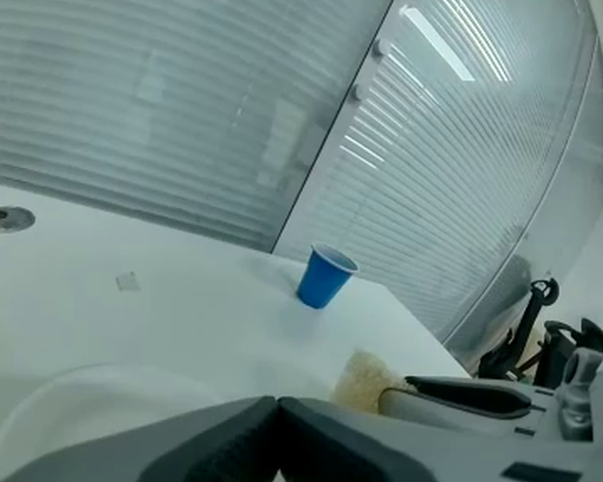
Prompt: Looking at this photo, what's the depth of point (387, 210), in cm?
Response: It's roughly 58.1 cm from the lens.

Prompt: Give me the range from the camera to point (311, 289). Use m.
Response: I'd say 0.338 m.

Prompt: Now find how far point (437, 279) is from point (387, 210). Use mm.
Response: Close to 403 mm.

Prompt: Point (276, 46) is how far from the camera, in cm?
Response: Approximately 35.3 cm.

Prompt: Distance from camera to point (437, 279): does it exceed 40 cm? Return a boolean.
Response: true

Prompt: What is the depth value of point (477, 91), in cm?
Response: Point (477, 91) sits about 52.5 cm away.

